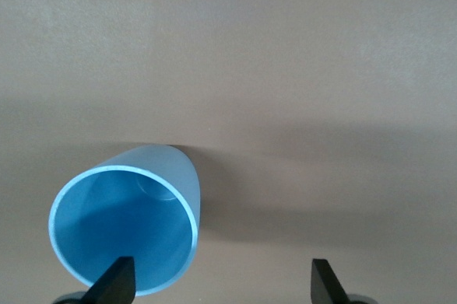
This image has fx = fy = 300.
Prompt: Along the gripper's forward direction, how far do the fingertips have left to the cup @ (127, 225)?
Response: Approx. 2.5 in

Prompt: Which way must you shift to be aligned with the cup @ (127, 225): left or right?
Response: Left

